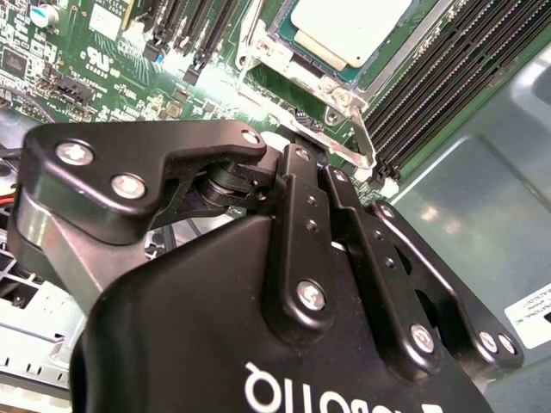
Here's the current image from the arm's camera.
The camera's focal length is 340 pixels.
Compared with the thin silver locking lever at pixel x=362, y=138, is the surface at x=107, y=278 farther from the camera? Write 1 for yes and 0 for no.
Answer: 0
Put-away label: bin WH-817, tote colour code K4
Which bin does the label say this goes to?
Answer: Bin WH-817
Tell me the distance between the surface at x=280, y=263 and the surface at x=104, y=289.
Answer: 35 mm
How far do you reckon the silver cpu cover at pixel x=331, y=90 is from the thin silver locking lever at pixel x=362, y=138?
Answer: 31 mm
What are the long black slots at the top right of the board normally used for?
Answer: They normally hold memory modules.
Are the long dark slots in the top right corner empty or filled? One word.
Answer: Empty
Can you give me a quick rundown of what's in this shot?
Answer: A black multi-fingered robot gripper fills the lower part of the view, reaching toward a green circuit board. The board has a bright square processor near the top and long dark slots around it. Grey metal panelling is visible on the right, with a white label near the edge.
